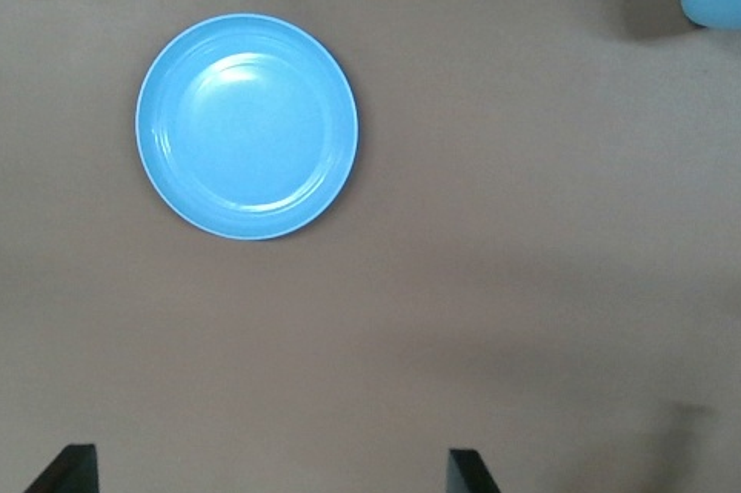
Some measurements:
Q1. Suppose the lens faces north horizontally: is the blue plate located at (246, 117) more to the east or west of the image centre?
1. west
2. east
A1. 1.

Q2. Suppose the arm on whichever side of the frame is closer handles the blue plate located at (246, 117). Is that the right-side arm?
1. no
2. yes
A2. 1.

